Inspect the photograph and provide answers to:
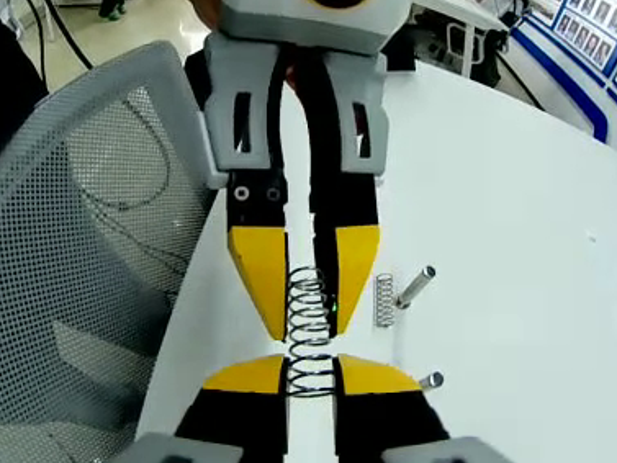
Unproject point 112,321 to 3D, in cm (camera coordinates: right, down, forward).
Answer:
(-17.2, 8.3, 26.4)

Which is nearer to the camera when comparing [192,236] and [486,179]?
[192,236]

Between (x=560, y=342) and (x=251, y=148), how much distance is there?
40.7 centimetres

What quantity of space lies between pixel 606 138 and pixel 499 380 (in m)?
2.769

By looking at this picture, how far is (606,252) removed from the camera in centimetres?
43.8

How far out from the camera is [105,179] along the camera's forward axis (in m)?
0.250

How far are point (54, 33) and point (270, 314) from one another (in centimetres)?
337.0

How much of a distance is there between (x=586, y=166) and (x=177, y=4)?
358.7 centimetres

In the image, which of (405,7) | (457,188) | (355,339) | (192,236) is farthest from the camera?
(457,188)

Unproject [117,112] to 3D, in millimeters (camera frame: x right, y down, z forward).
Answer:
(-161, -96, 245)

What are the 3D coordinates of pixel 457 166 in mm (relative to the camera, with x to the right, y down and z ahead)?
(224, -95, 478)

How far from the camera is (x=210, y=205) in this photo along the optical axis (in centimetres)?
38.4

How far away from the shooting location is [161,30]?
2.261 metres

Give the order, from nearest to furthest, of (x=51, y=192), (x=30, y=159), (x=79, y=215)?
(x=30, y=159) → (x=51, y=192) → (x=79, y=215)

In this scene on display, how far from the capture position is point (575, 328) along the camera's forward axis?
0.331 m

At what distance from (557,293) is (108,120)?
0.533 m

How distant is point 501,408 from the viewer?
26.1 centimetres

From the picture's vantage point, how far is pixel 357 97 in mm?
143

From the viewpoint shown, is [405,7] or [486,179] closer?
[405,7]

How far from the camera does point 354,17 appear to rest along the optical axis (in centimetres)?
11.6

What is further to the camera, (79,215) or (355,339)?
(355,339)

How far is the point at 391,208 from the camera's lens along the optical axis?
394 millimetres

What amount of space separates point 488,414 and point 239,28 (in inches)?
13.63
